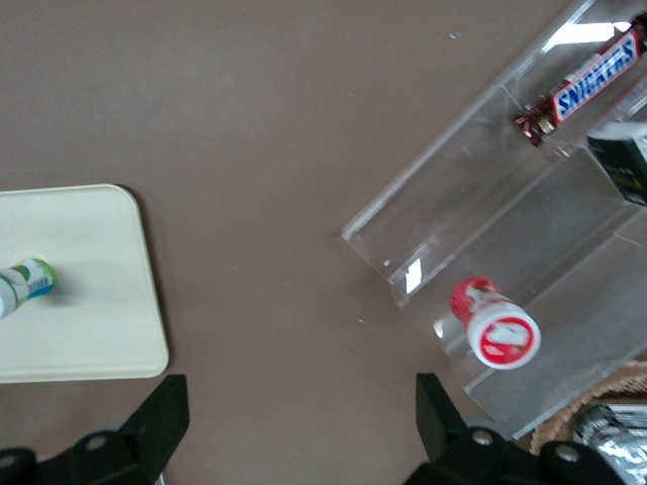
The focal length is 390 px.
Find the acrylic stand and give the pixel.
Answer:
(526, 232)

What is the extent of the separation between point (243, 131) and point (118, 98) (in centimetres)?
14.8

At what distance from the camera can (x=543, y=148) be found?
0.433 m

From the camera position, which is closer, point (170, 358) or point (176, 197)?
point (176, 197)

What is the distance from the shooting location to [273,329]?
0.518m

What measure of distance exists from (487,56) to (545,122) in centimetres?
9.7

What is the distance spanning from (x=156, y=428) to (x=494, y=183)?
43.5 centimetres

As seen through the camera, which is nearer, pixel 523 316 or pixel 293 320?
pixel 523 316

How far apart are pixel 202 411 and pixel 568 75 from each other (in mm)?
629

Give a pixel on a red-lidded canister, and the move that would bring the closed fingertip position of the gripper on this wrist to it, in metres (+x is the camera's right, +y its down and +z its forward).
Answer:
(499, 329), offset (0.150, 0.018, 0.162)

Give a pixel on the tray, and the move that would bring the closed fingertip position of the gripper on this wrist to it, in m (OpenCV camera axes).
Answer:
(96,313), offset (-0.302, 0.042, 0.365)

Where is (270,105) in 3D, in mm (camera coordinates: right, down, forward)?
(-65, -156, 441)

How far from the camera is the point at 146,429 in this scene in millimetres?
107

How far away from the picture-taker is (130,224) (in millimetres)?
484

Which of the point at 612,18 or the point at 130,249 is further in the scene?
the point at 130,249

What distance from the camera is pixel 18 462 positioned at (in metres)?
0.090

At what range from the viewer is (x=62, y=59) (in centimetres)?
43.7

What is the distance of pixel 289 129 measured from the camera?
44.7cm

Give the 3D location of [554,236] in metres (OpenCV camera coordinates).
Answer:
(0.248, -0.007, 0.424)

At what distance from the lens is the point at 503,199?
0.456 m

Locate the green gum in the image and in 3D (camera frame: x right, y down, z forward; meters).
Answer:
(25, 283), at (-0.366, 0.049, 0.466)
